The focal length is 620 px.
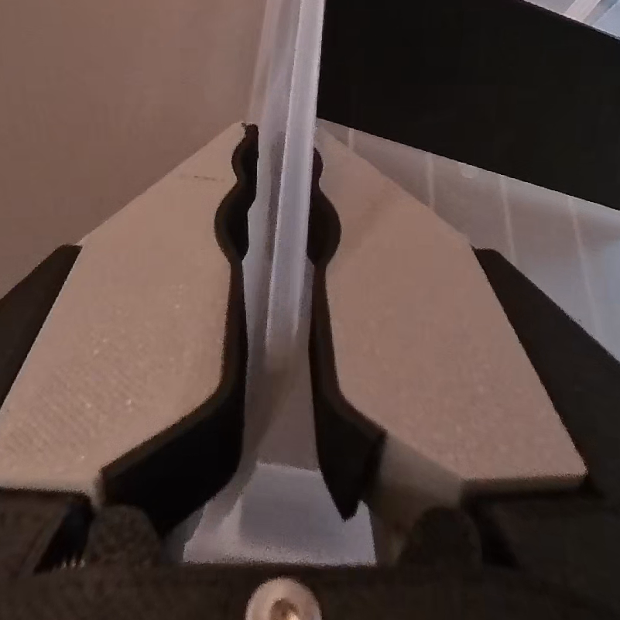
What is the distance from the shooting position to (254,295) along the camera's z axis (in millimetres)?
127

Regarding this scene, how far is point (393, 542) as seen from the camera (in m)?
0.086

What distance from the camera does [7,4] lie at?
0.202 m

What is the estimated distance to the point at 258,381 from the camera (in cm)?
11.2

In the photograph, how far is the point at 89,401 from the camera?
7.4cm

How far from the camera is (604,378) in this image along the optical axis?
80mm

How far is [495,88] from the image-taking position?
20.8 centimetres

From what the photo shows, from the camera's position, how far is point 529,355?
0.269ft
